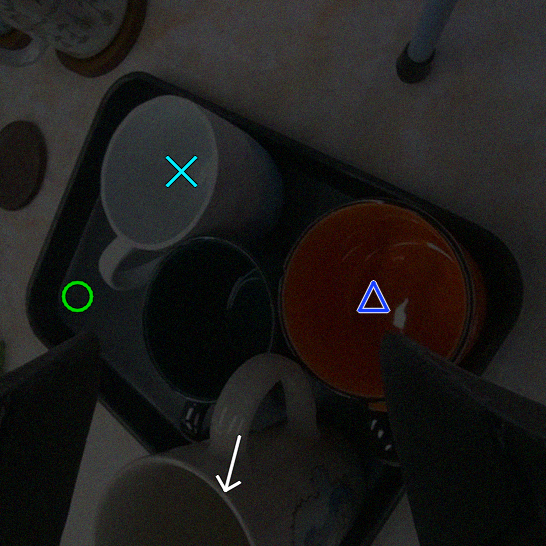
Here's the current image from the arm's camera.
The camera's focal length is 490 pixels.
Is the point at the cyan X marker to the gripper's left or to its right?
left
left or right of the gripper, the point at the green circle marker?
left
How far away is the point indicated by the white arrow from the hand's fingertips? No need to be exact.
approximately 3 inches
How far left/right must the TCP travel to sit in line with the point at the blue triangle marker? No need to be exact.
3 inches to the right
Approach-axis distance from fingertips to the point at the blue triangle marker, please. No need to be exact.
approximately 4 inches
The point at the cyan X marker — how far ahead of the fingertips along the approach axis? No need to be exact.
approximately 7 inches
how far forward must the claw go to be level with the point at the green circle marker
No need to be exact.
approximately 7 inches
